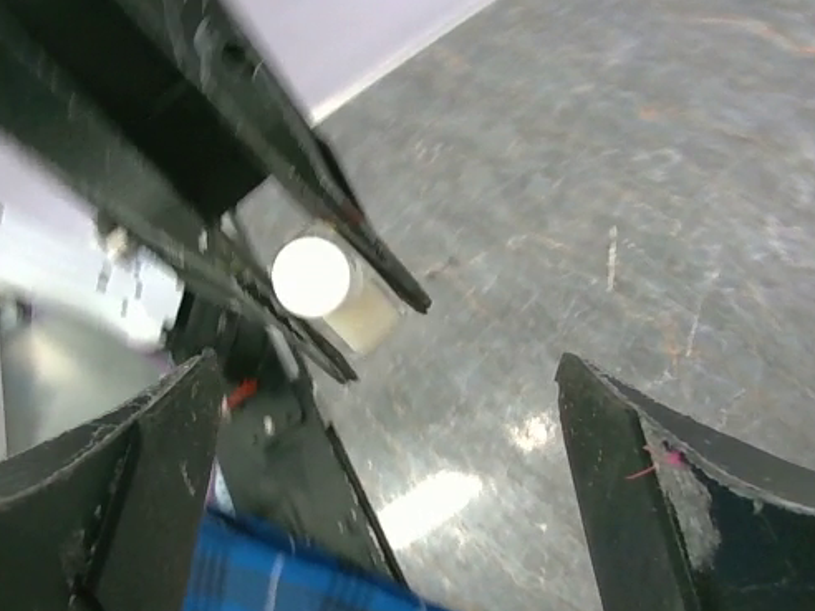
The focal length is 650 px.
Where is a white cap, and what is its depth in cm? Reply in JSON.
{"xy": [312, 269], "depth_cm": 14.9}
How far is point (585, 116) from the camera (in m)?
0.691
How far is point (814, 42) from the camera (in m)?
0.639
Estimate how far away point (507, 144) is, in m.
0.708
